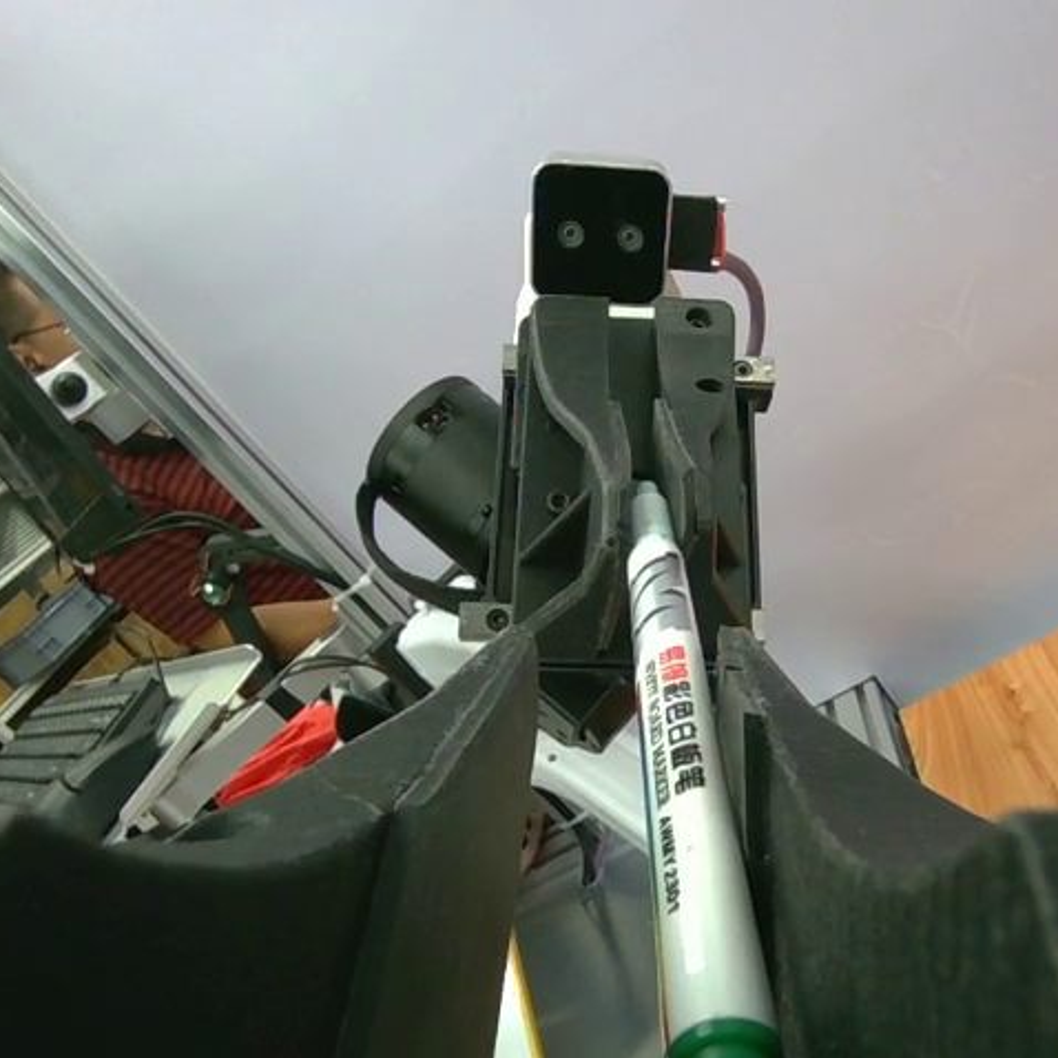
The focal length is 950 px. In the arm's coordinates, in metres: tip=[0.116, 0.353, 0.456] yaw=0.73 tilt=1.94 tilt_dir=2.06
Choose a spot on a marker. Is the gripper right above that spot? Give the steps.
Marker: pixel (716, 986)
Spot straight below the gripper: (626, 650)
Gap right in the picture ≈ 0.011 m
Gap up in the picture ≈ -0.064 m
Picture right, in the arm's axes = (cos(yaw), sin(yaw)) = (cos(0.73), sin(0.73)) = (0.745, 0.667)
Picture up, in the arm's axes = (-sin(yaw), cos(yaw)) = (-0.667, 0.745)
Move = gap right × picture right + gap up × picture up = 0.011 × (0.745, 0.667) + (-0.064) × (-0.667, 0.745) = (0.051, -0.040) m
New position = tip + move = (0.116, 0.353) + (0.051, -0.040) = (0.167, 0.313) m
Distance to move = √(0.051² + (-0.040)²) = 0.065 m
Lined up (within 0.02 m)? 0.065 ≥ 0.02, so no
